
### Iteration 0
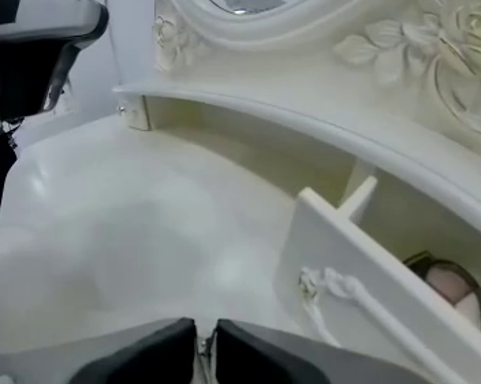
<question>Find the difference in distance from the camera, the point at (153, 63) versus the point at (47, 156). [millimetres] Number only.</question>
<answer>138</answer>
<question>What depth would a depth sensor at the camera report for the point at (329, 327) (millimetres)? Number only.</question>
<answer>85</answer>

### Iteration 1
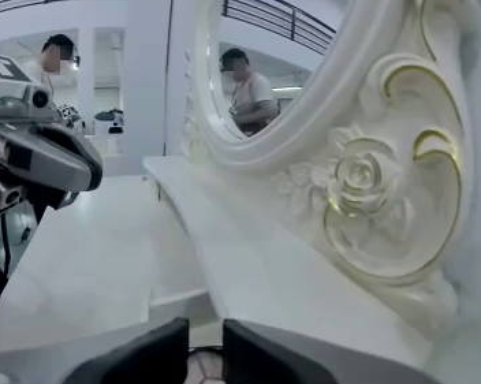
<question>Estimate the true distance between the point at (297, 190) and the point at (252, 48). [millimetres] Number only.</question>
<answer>3724</answer>
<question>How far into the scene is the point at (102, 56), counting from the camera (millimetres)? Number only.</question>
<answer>2814</answer>
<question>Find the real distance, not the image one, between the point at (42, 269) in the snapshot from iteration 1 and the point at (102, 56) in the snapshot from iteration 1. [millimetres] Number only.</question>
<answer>4127</answer>
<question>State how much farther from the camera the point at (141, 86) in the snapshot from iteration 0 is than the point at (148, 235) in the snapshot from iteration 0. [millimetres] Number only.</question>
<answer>205</answer>

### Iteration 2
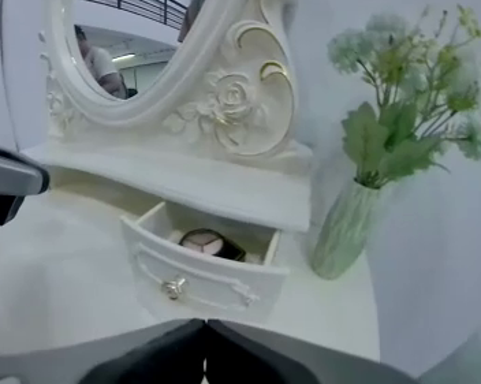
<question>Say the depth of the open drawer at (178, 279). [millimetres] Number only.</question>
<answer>169</answer>
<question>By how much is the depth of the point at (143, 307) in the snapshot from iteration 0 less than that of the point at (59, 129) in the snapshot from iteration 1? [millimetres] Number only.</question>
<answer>44</answer>
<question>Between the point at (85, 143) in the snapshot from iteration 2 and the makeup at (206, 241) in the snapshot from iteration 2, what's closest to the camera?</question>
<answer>makeup at (206, 241) in the snapshot from iteration 2</answer>

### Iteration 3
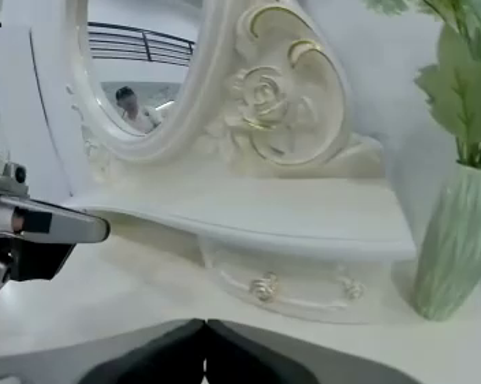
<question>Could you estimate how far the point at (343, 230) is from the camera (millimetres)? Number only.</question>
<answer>128</answer>
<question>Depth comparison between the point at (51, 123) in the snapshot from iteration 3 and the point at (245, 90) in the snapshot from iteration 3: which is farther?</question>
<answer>point at (51, 123) in the snapshot from iteration 3</answer>
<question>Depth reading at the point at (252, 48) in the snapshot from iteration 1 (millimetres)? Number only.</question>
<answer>3135</answer>
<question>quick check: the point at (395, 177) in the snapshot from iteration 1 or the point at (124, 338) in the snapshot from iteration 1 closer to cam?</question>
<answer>point at (124, 338) in the snapshot from iteration 1</answer>
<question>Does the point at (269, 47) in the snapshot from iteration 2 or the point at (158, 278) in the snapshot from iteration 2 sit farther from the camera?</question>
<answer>point at (269, 47) in the snapshot from iteration 2</answer>
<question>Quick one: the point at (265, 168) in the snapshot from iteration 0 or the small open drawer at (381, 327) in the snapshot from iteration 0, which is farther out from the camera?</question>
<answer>point at (265, 168) in the snapshot from iteration 0</answer>
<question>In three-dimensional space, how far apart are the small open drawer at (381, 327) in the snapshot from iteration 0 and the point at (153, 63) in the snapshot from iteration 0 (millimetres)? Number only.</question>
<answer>629</answer>
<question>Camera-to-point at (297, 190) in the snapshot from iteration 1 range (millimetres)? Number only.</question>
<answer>262</answer>
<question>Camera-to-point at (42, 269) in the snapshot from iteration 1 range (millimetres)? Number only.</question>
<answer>228</answer>
